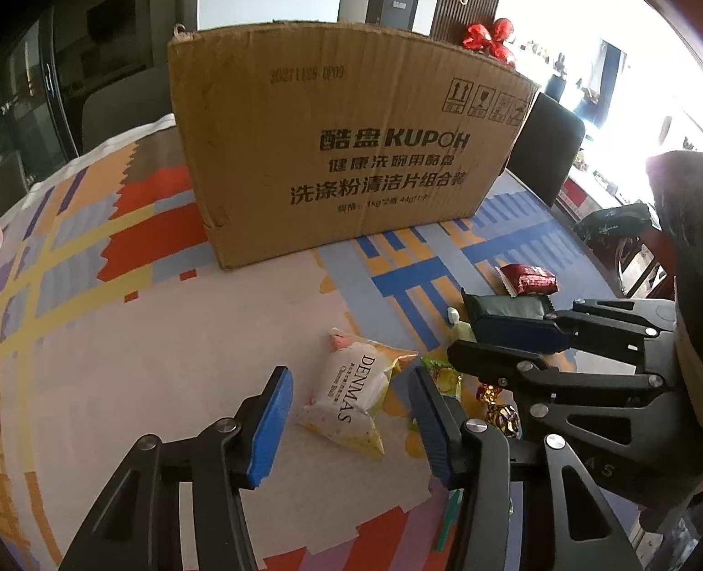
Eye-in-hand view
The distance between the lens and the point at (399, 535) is 9.9 cm.
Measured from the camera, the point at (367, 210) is 18.9 cm away.
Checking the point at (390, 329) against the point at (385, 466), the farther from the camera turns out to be the point at (390, 329).
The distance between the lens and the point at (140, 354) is 13.8 cm.
